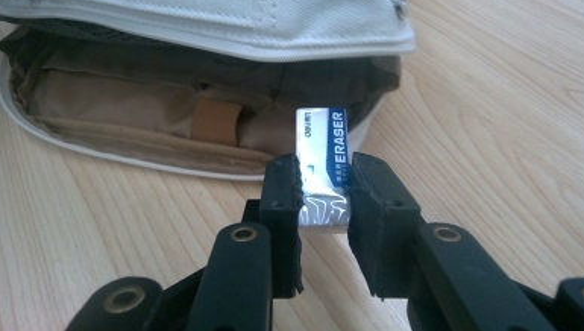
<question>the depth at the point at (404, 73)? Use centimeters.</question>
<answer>Approx. 18.3 cm</answer>
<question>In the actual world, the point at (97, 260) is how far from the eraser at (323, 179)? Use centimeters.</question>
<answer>Approx. 12.0 cm</answer>
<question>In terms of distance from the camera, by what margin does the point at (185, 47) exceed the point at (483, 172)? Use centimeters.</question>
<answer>Approx. 4.2 cm</answer>
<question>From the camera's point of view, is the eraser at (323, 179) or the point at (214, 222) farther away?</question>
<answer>The point at (214, 222)</answer>
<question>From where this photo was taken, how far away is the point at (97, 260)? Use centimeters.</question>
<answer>Approx. 15.0 cm</answer>
